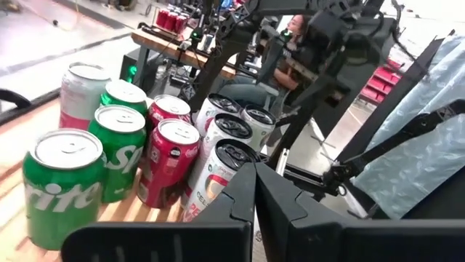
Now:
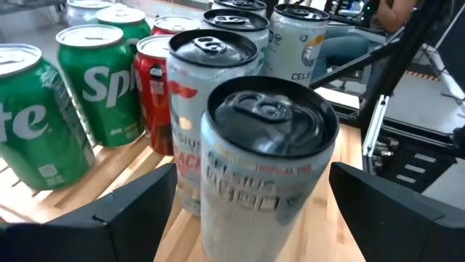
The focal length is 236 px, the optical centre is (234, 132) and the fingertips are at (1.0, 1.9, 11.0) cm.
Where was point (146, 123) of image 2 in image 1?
[144, 183]
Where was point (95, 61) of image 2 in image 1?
[129, 141]
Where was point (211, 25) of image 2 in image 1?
[221, 129]
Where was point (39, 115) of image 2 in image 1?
[95, 189]
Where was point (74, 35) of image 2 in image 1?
[107, 117]
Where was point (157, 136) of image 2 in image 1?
[157, 194]
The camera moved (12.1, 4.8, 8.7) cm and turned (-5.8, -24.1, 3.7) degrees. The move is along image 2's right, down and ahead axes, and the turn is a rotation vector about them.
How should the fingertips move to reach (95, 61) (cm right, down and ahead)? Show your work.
Same point in image 1: (129, 141)
Lens distortion: small
Without the rotation = (129, 141) rotated by (5.8, 24.1, -3.7) degrees = (234, 120)
Shift in x = 234 - 95 = 139 px
Pixels from centre = 234 - 234 = 0 px
Depth = (focal length * move right - pixels from centre * move ahead) / shift = (236 * 12.1 - 0 * 8.7) / 139 = (2855.6 - 0) / 139 = 2855.6 / 139 = 20.5 cm
Right of the camera = (x - centre x) * depth / focal length = (95 - 234) * 20.5 / 236 = -12.1 cm
Down from the camera = (y - centre y) * depth / focal length = (61 - 132) * 20.5 / 236 = -6.2 cm
From the fingertips = (right, down, depth) - fingertips = (-12.1, -6.2, 20.5) - (1.0, 1.9, 11.0) = (-13.1, -8.1, 9.5) cm
Between the fingers? no
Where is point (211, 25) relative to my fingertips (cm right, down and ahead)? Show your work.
Same point in image 1: (221, 129)
Lens distortion: small
Without the rotation = (221, 129) rotated by (5.8, 24.1, -3.7) degrees = (324, 101)
Shift in x = 324 - 211 = 113 px
Pixels from centre = 324 - 234 = 90 px
Depth = (focal length * move right - pixels from centre * move ahead) / shift = (236 * 12.1 - 90 * 8.7) / 113 = (2855.6 - 783) / 113 = 2072.6 / 113 = 18.3 cm
Right of the camera = (x - centre x) * depth / focal length = (211 - 234) * 18.3 / 236 = -1.8 cm
Down from the camera = (y - centre y) * depth / focal length = (25 - 132) * 18.3 / 236 = -8.3 cm
From the fingertips = (right, down, depth) - fingertips = (-1.8, -8.3, 18.3) - (1.0, 1.9, 11.0) = (-2.8, -10.2, 7.3) cm
Between the fingers? no
